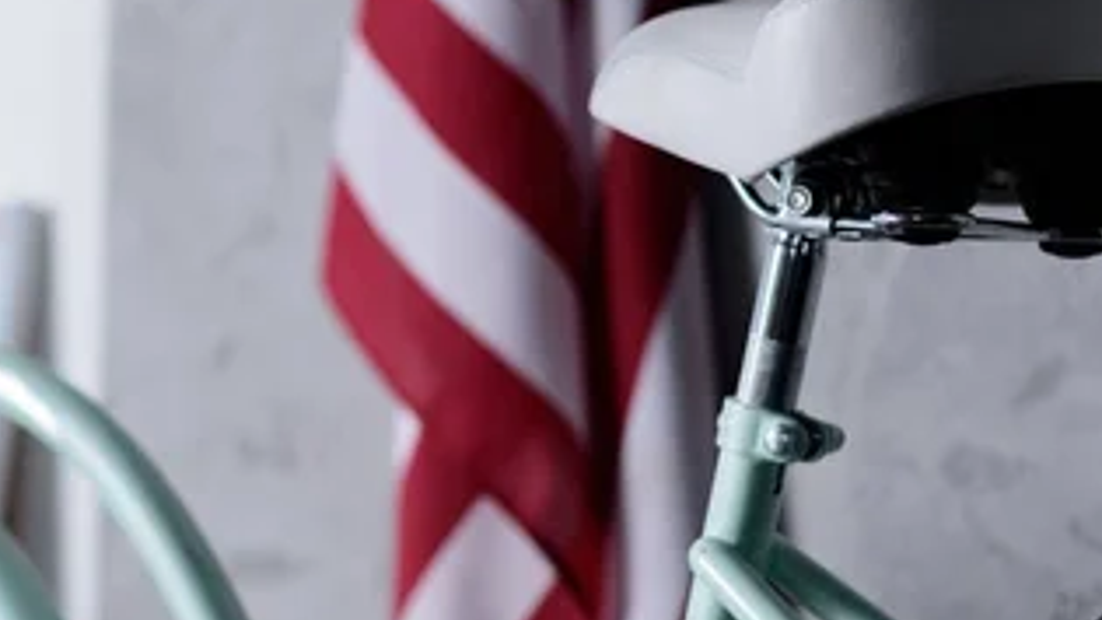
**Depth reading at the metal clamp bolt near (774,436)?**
112.9 cm.

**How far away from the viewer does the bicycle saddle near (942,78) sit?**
102.6 cm.

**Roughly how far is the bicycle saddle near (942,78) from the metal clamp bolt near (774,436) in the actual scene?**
17.7 cm.

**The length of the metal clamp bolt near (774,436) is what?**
5.1 cm.

